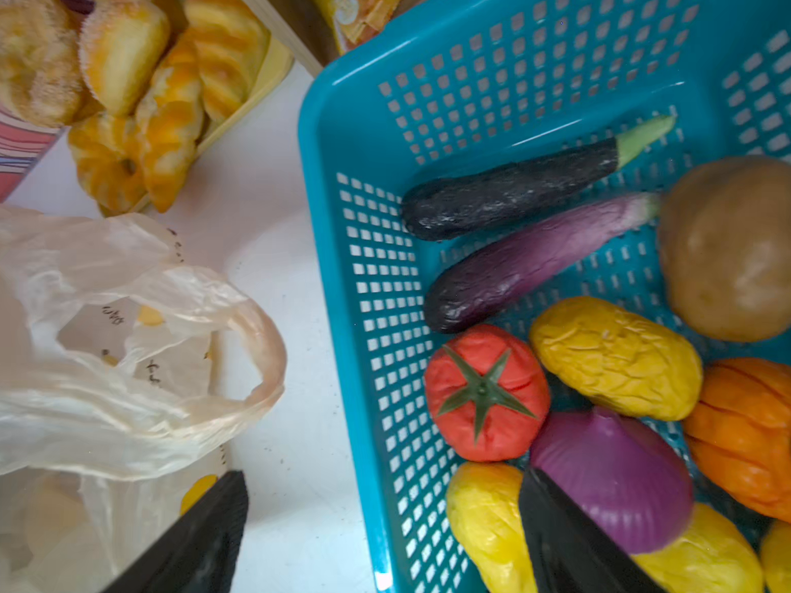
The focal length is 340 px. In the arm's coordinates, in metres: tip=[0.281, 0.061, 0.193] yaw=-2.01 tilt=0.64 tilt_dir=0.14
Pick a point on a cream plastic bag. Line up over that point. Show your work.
Cream plastic bag: pixel (20, 401)
Spot straight below the gripper: (452, 395)
Offset right in the image ≈ -0.158 m
Offset up in the image ≈ 0.012 m
Image right, in the arm's axes = (cos(yaw), sin(yaw)) = (cos(-2.01), sin(-2.01)) = (-0.425, -0.905)
Image up, in the arm's axes = (-sin(yaw), cos(yaw)) = (0.905, -0.425)
Move = offset right · image right + offset up · image up = -0.158 · (-0.425, -0.905) + 0.012 · (0.905, -0.425) = (0.078, 0.138) m
New position = tip + move = (0.281, 0.061) + (0.078, 0.138) = (0.359, 0.199) m
Distance to move = √(0.078² + 0.138²) = 0.159 m
Lined up already (within 0.02 m)? 0.159 ≥ 0.02, so no
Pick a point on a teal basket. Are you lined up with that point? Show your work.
Teal basket: pixel (499, 76)
Spot straight below the gripper: (452, 395)
Offset right in the image ≈ 0.030 m
Offset up in the image ≈ 0.176 m
Image right, in the arm's axes = (cos(yaw), sin(yaw)) = (cos(-2.01), sin(-2.01)) = (-0.425, -0.905)
Image up, in the arm's axes = (-sin(yaw), cos(yaw)) = (0.905, -0.425)
Move = offset right · image right + offset up · image up = 0.030 · (-0.425, -0.905) + 0.176 · (0.905, -0.425) = (0.147, -0.102) m
New position = tip + move = (0.281, 0.061) + (0.147, -0.102) = (0.428, -0.041) m
Distance to move = √(0.147² + (-0.102)²) = 0.179 m
Lined up (within 0.02 m)? 0.179 ≥ 0.02, so no
